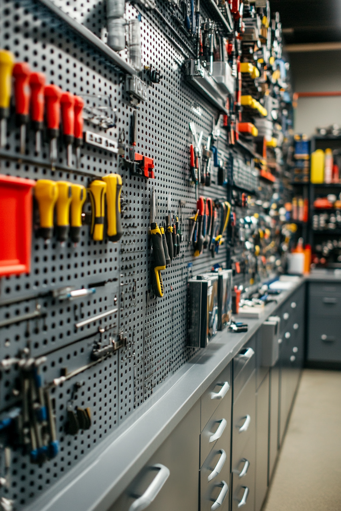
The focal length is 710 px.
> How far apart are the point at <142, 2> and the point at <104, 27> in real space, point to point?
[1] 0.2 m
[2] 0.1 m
1
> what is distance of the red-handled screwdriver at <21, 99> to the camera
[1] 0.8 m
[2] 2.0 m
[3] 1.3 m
3
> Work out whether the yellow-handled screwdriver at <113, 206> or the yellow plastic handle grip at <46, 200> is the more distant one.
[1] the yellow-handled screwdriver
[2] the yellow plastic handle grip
1
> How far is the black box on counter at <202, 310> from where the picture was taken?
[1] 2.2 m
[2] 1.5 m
1
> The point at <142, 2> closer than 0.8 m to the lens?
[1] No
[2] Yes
1
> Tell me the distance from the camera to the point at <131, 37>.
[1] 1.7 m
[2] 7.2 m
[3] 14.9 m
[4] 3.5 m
1
